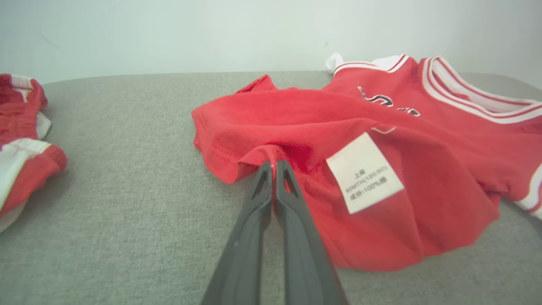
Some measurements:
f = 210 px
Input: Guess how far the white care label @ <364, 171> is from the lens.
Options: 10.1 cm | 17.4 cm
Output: 10.1 cm
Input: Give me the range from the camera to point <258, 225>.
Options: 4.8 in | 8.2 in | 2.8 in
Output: 2.8 in
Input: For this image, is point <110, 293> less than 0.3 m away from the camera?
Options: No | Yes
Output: Yes
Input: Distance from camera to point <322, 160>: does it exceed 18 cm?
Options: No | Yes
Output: No
